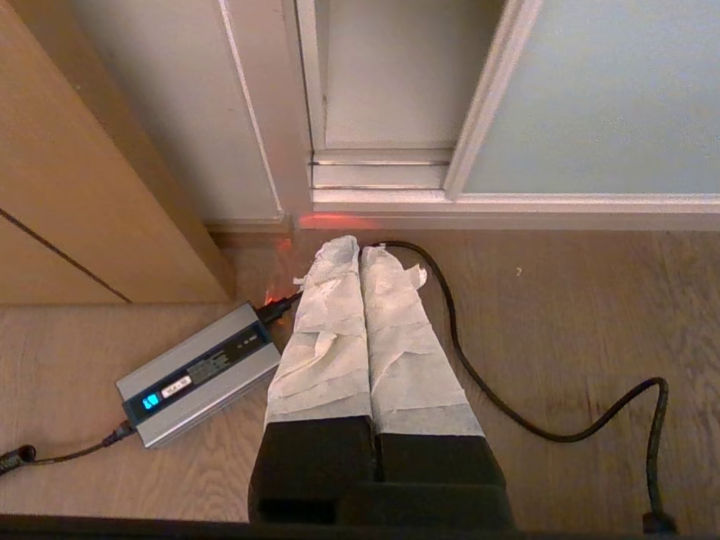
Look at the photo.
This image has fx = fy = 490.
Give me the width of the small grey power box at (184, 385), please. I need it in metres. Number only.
0.106
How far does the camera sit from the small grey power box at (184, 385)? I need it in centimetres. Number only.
66.9
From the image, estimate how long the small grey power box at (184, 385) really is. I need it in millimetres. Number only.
220
